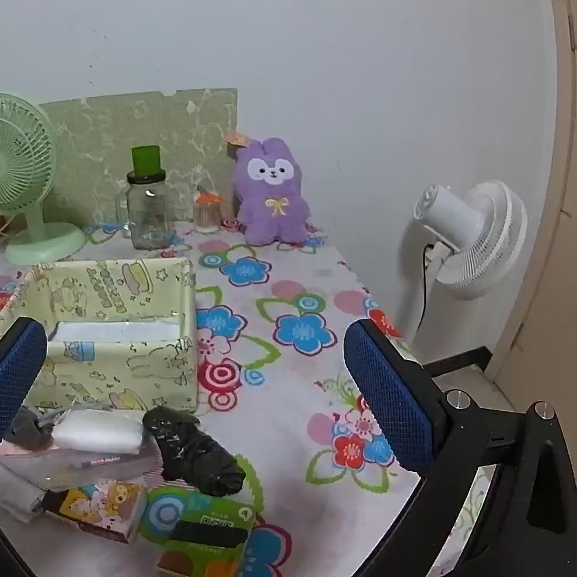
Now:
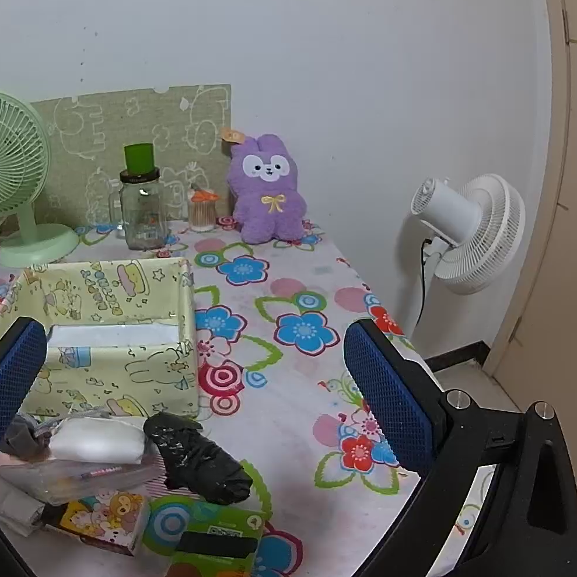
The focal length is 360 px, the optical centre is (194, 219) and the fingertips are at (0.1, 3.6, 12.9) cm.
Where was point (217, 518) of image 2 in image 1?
[210, 509]
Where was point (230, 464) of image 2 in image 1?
[225, 457]
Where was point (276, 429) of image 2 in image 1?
[271, 425]
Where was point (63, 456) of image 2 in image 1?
[65, 445]
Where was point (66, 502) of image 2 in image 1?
[66, 490]
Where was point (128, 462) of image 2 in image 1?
[127, 453]
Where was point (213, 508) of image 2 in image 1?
[207, 499]
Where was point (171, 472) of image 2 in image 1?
[168, 464]
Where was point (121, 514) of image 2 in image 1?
[118, 503]
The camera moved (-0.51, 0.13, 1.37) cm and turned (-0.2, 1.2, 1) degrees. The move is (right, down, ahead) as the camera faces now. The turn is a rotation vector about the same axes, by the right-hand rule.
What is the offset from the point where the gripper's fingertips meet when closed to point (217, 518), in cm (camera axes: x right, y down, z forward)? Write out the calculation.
In image 1: (210, 509)
Lens distortion: too large to triangulate
Depth by eye ≈ 18.5 cm
Right of the camera ≈ 1.6 cm
Down from the camera ≈ 20.8 cm
From the fingertips = (right, down, depth) − fingertips = (1.6, 20.8, 18.5) − (0.1, 3.6, 12.9) = (1.5, 17.2, 5.6) cm
Is that point where the fingertips would close? no
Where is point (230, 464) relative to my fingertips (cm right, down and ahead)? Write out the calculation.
In image 1: (225, 457)
Lens distortion: too large to triangulate
Depth by eye ≈ 22.9 cm
Right of the camera ≈ 2.8 cm
Down from the camera ≈ 18.8 cm
From the fingertips = (right, down, depth) − fingertips = (2.8, 18.8, 22.9) − (0.1, 3.6, 12.9) = (2.7, 15.2, 10.0) cm
Is that point where the fingertips would close? no
